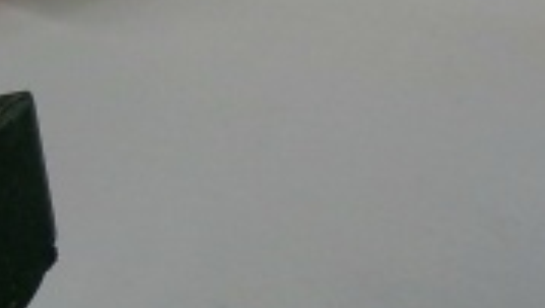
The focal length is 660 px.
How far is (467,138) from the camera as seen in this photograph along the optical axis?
0.22 metres

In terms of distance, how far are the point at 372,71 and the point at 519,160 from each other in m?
0.07

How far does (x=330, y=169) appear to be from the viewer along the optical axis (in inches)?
8.59

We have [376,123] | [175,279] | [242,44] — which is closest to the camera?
[175,279]

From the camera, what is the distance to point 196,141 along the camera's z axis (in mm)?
237

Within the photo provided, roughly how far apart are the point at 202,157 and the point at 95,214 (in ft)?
0.13

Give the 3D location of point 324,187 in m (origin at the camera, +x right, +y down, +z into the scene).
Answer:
(0.017, 0.011, 0.211)

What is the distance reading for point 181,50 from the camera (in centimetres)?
29.1

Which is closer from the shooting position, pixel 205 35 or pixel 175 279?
pixel 175 279

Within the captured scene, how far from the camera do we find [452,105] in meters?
0.24

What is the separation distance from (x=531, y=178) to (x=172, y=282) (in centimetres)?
11.4

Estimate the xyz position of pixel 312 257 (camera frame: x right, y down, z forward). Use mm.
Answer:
(12, 29, 188)

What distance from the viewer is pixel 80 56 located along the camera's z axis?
293mm

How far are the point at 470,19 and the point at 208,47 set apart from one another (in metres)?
0.12

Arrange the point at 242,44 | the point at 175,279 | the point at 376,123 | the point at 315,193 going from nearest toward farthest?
the point at 175,279 < the point at 315,193 < the point at 376,123 < the point at 242,44

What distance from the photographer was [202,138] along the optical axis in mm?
239

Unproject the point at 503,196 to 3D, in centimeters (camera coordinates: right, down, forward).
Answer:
(7.1, 1.3, 19.8)

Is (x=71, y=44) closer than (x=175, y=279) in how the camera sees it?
No

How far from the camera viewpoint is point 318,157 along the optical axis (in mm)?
224

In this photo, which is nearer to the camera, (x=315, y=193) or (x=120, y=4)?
(x=315, y=193)

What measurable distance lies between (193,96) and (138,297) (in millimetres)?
99

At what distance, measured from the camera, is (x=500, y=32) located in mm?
279
